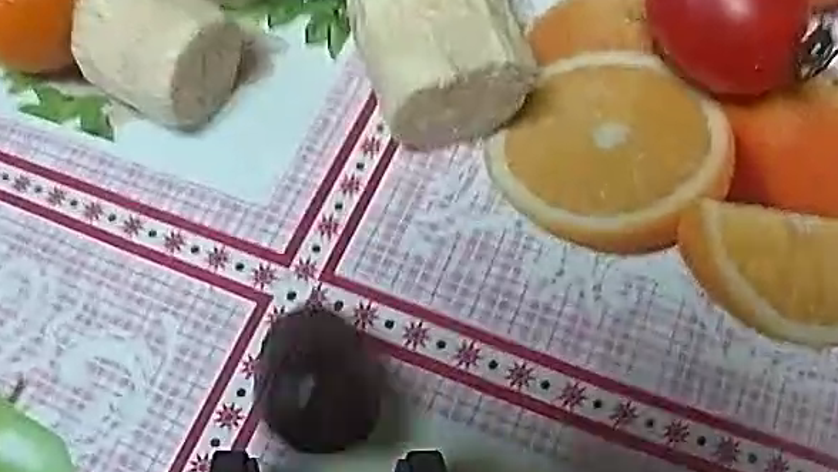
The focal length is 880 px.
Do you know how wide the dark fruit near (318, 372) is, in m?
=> 0.019 m.
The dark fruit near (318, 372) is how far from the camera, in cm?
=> 12.8 cm.
